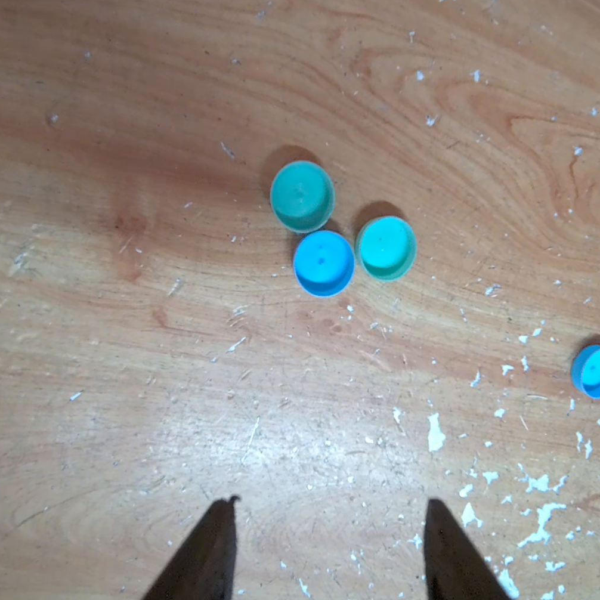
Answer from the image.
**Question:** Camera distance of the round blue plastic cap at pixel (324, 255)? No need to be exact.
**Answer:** About 174 millimeters.

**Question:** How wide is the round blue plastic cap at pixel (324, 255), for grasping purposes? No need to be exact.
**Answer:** About 27 millimeters.

